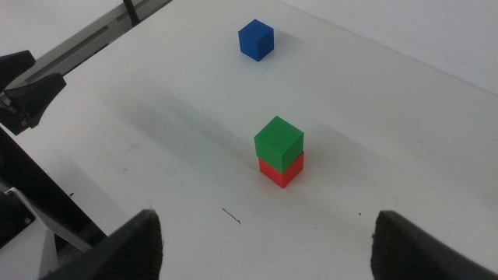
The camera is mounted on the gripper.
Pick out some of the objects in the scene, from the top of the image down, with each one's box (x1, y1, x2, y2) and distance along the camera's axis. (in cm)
- blue cube: [238, 19, 274, 61], 67.2 cm
- green cube: [254, 116, 304, 173], 47.1 cm
- red cube: [258, 152, 304, 188], 51.7 cm

